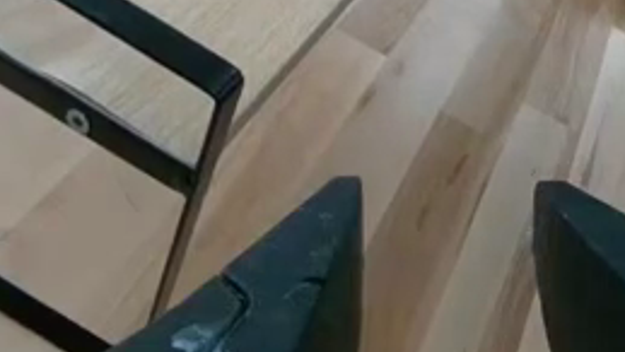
> What is the range offset of the point at <488, 295> behind the point at <167, 61>? Report lengths in centimeters. Reply in plain English.
From the viewpoint, the point at <488, 295> is farther than the point at <167, 61> by approximately 21.5 cm.
> Quick sanity check: the point at <51, 186> more than 16 cm out from the camera? Yes or no?
Yes
> closer one? the point at <520, 63> / the point at <314, 249>
Reply in plain English.
Measured from the camera, the closer of the point at <520, 63> and the point at <314, 249> is the point at <314, 249>.
> Q: distance between the point at <520, 63> and the point at <314, 249>? Report lengths in centimeters. Reply in plain English.
The segment joining the point at <520, 63> and the point at <314, 249> has a length of 47.8 cm.
> Depth of the point at <104, 319> from the viewer? Report lengths in centimeters. Reply in plain English.
From the lens, the point at <104, 319> is about 33.6 cm away.
> Please tell me the depth of the point at <32, 42> as seen from the camera. Report lengths in centimeters. Reply in plain English.
The point at <32, 42> has a depth from the camera of 21.7 cm.
